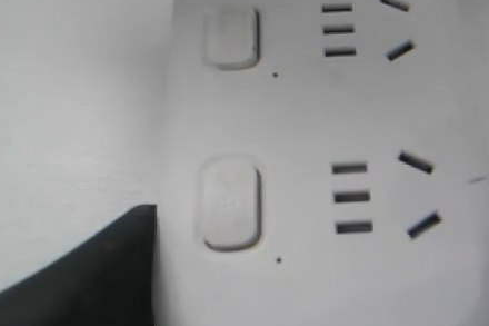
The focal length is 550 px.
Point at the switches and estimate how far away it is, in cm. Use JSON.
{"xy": [229, 204], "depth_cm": 10.7}
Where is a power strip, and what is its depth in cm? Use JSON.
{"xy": [330, 290], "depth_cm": 10.0}
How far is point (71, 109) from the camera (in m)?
0.157
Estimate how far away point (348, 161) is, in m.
0.110
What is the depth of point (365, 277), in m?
0.101
